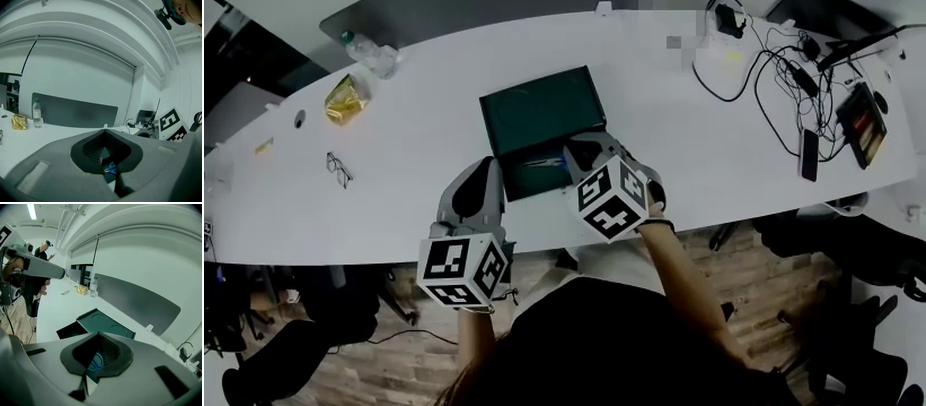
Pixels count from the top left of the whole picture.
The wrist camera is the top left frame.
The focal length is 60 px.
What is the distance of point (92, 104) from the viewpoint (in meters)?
0.529

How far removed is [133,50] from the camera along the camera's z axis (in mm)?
736

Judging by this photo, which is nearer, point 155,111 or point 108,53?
point 108,53

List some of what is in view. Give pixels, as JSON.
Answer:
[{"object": "scissors", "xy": [111, 169]}]

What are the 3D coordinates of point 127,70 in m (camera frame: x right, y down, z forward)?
(0.491, -0.560, 0.958)

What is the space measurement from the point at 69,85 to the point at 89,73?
0.991ft

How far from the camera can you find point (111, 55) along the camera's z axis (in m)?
0.798

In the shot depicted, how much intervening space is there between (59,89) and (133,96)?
1134 mm

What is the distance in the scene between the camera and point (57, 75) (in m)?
0.628

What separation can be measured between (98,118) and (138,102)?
70.7 centimetres

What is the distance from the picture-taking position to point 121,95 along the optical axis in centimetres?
96.3

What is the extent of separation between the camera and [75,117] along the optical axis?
50.1 cm

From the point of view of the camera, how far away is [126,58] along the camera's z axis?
83.4cm

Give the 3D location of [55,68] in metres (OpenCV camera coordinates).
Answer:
(-0.589, -0.407, 0.603)

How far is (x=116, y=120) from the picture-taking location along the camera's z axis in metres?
0.993

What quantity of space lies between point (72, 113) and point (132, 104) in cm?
92.7

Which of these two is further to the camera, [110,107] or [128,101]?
[128,101]

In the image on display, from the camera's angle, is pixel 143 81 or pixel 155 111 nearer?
pixel 143 81
